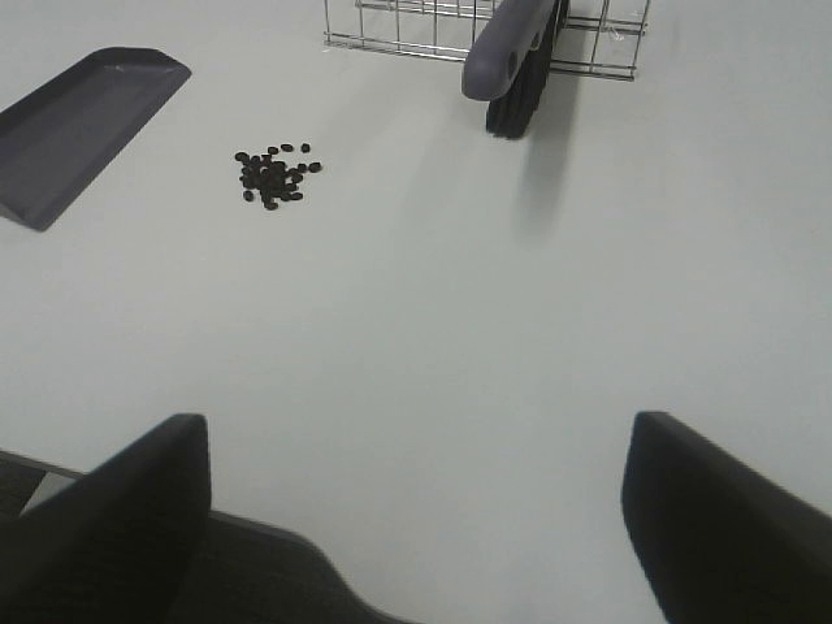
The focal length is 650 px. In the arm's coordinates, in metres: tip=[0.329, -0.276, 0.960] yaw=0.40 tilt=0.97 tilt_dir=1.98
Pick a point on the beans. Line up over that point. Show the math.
Beans: at (271, 180)
Going straight down, the gripper lands: below the image
Gap right in the image ≈ -0.109 m
Gap up in the image ≈ 0.323 m
Image right, in the arm's axes = (cos(yaw), sin(yaw)) = (cos(0.40), sin(0.40)) = (0.921, 0.389)
Image up, in the arm's axes = (-sin(yaw), cos(yaw)) = (-0.389, 0.921)
Move = gap right × image right + gap up × image up = -0.109 × (0.921, 0.389) + 0.323 × (-0.389, 0.921) = (-0.226, 0.255) m
Target = tip + move = (0.329, -0.276) + (-0.226, 0.255) = (0.103, -0.021) m
Length of the move = √((-0.226)² + 0.255²) = 0.341 m
Lined up already (within 0.02 m)? 0.341 ≥ 0.02, so no
